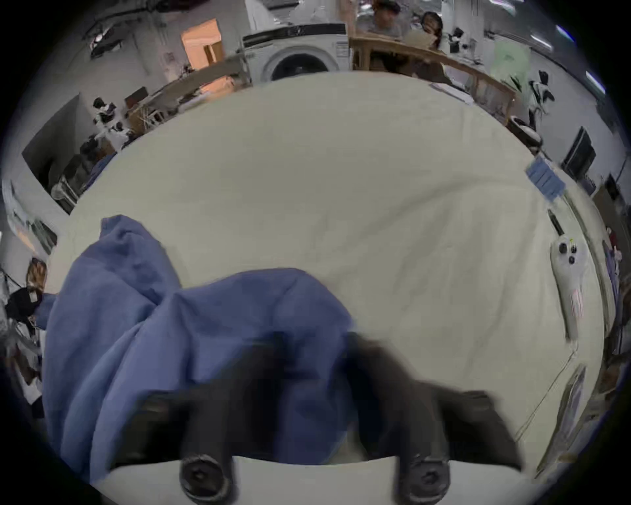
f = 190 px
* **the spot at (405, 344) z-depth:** 3.9 in
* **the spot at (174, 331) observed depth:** 3.4 in
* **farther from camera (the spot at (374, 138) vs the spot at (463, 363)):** the spot at (374, 138)
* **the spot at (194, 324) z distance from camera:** 3.6 in
